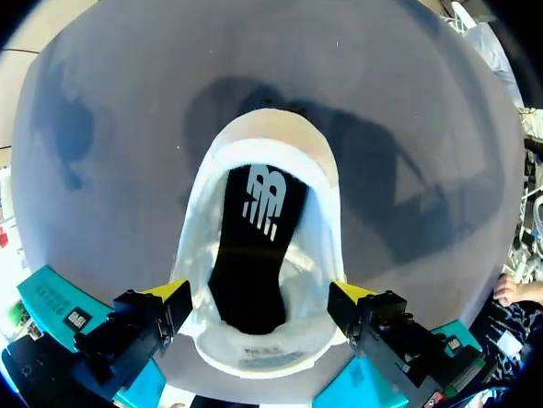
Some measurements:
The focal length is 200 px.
What is the distance between the camera and pixel (143, 213)? A rough figure will do.
0.19 metres

How far away from the viewer does pixel (352, 208) sit? A rough figure will do.
0.19 metres

How far off is pixel (368, 109) from pixel (179, 99)? A rough figure will do.
0.19 metres

What's the range from the camera to pixel (368, 109)? A rough figure will do.
0.17 metres

